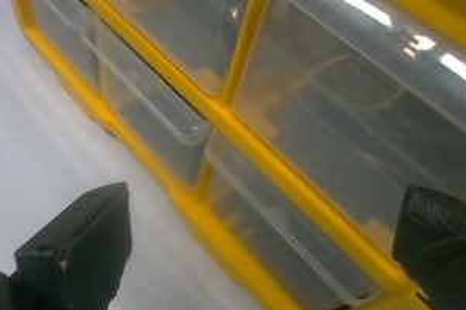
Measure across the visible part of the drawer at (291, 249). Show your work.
True span ≈ 11.3 cm
Endpoints: (210, 168), (348, 306)
Span in pixels = sqrt((348 - 210)^2 + (306 - 168)^2) = 195 px
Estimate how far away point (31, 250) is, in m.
0.063
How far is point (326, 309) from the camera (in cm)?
19.8
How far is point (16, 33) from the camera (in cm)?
34.5
